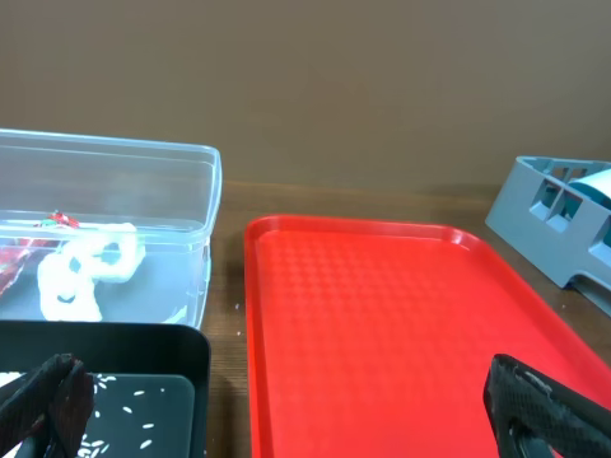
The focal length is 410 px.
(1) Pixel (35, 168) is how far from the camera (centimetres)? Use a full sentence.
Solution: In this image, the depth of pixel (35, 168) is roughly 40 centimetres.
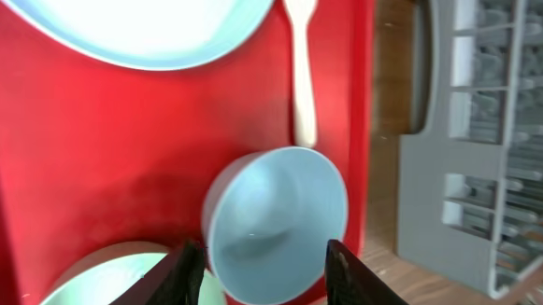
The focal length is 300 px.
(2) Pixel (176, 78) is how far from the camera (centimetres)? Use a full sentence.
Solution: In this image, the depth of pixel (176, 78) is roughly 21 centimetres.
